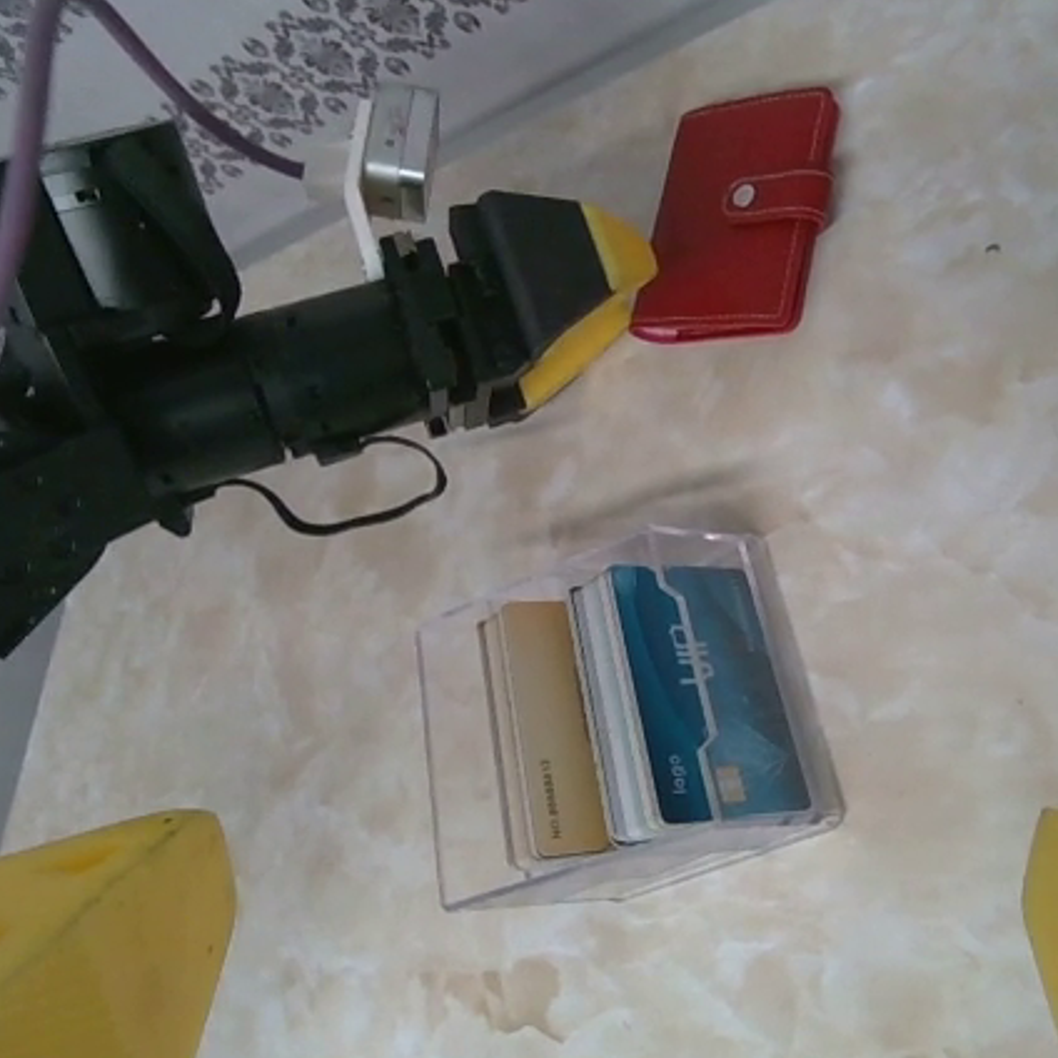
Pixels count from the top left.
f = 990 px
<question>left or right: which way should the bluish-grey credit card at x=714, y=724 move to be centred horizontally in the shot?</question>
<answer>left</answer>
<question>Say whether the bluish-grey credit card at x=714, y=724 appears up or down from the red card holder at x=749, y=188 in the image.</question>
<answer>down</answer>
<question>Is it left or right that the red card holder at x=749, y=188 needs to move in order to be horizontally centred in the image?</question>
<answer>left</answer>
